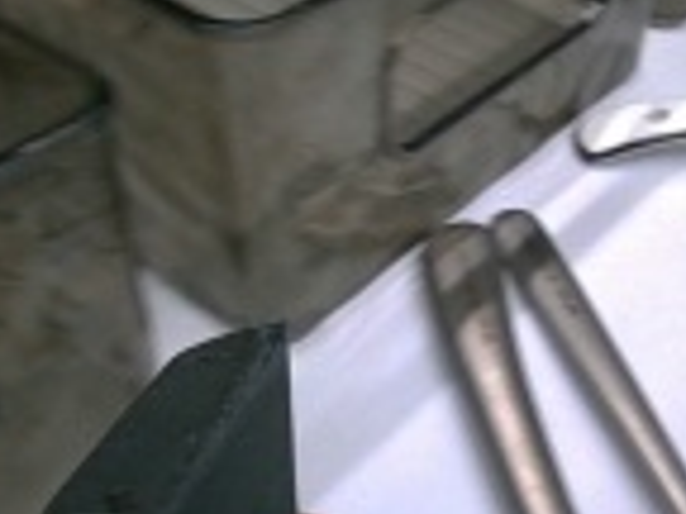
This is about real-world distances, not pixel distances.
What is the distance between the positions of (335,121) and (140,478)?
0.129 m

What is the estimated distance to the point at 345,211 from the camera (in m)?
0.215

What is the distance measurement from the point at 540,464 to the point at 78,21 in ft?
0.382

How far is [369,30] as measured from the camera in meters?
0.189

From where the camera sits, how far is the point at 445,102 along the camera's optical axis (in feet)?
0.757

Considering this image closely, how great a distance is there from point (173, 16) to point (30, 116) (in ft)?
0.096

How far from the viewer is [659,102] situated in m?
0.269

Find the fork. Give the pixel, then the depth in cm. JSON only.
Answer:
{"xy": [664, 468], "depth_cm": 19.2}

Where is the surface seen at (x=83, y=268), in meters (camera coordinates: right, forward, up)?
(-0.039, 0.168, -0.002)

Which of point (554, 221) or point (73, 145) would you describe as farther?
point (554, 221)

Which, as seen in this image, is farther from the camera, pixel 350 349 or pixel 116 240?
pixel 350 349

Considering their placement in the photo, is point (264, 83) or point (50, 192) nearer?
point (50, 192)

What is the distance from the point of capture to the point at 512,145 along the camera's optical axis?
0.848ft

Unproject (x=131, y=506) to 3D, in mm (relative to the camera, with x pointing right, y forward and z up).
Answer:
(-14, 72, -17)

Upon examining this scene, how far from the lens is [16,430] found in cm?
17.3

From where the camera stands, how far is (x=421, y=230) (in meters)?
0.242

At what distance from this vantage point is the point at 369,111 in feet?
0.664
